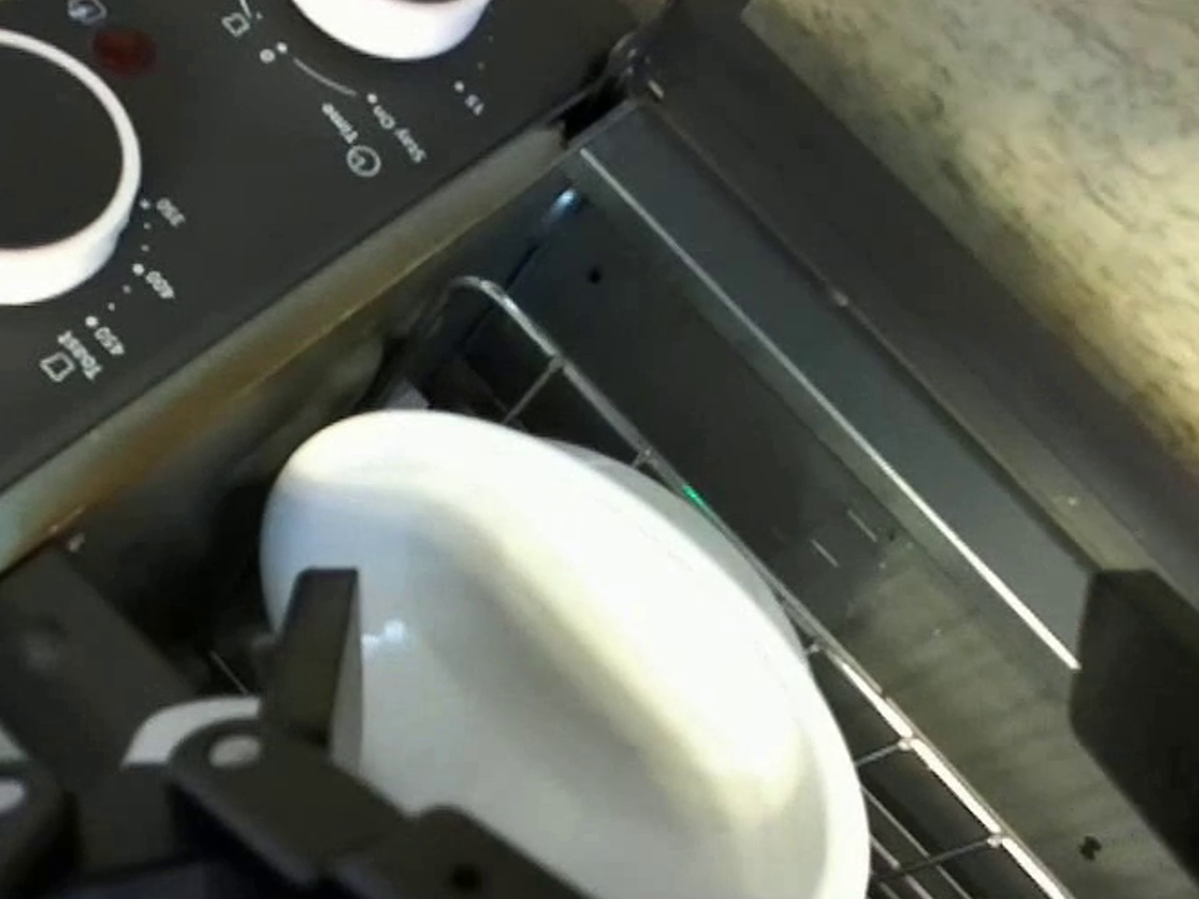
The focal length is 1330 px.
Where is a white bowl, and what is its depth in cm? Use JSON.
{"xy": [575, 679], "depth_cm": 29.5}
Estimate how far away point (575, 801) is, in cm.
29.9
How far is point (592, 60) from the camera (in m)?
0.27
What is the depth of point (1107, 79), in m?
0.25
